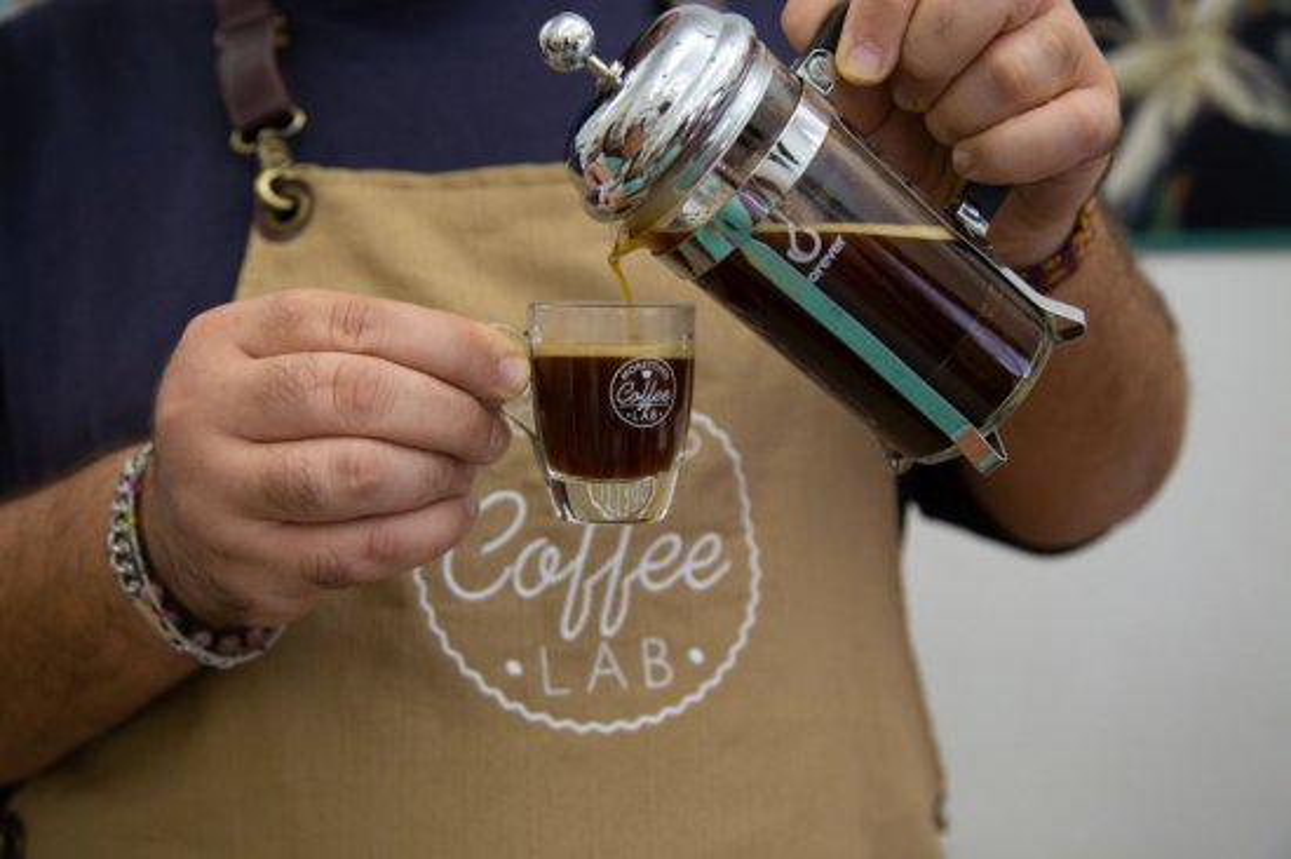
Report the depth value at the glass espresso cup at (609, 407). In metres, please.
0.403 metres
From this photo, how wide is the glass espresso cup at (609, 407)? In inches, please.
2.7 inches
